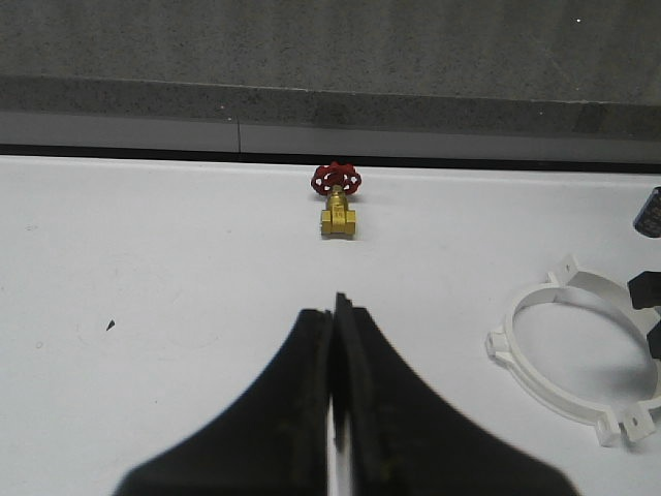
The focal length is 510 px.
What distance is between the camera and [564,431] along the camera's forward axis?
363 millimetres

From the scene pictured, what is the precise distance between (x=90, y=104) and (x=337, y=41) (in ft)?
0.924

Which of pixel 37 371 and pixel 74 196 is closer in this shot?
pixel 37 371

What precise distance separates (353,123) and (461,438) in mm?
505

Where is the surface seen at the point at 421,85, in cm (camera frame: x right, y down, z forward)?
(9.7, -15.0, 54.5)

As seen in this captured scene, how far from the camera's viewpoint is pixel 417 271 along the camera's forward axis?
1.553ft

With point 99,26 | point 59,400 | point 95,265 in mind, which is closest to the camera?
point 59,400

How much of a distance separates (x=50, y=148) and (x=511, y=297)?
1.690 ft

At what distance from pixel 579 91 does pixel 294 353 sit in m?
0.559

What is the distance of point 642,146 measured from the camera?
59.4cm

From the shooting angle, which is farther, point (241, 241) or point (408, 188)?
point (408, 188)

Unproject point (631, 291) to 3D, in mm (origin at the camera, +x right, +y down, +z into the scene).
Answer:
(196, 44, 334)

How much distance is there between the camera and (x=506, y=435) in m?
0.359

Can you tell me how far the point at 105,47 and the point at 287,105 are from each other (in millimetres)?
219

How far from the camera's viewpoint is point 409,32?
1.983 ft

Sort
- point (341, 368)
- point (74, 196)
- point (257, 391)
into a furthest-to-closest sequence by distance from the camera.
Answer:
point (74, 196), point (341, 368), point (257, 391)

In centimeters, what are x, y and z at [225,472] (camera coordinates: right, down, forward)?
(-1.2, 2.7, 5.6)

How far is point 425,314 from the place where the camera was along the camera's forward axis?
0.435 meters

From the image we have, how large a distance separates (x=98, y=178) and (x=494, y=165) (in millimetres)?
449

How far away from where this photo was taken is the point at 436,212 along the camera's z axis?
21.18 inches

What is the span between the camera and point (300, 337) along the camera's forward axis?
4.09 inches

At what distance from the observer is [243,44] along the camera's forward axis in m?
0.591
